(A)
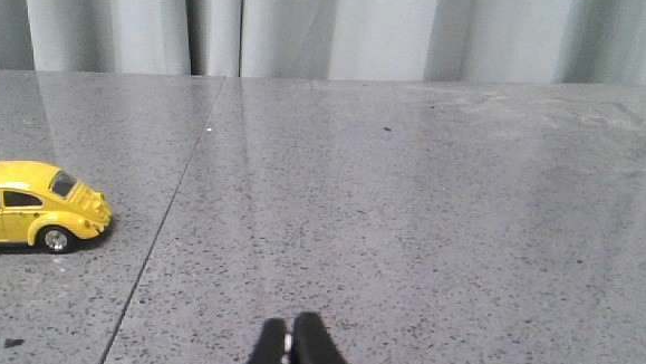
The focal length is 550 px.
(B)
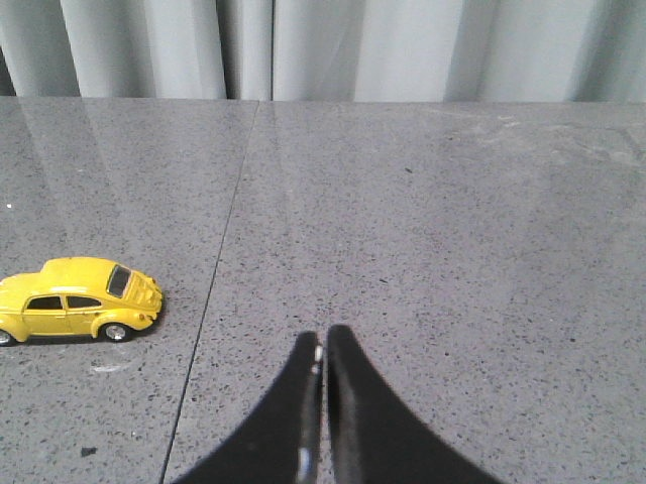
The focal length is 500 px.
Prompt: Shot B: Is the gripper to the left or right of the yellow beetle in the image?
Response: right

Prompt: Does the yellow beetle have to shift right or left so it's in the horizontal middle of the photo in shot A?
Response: right

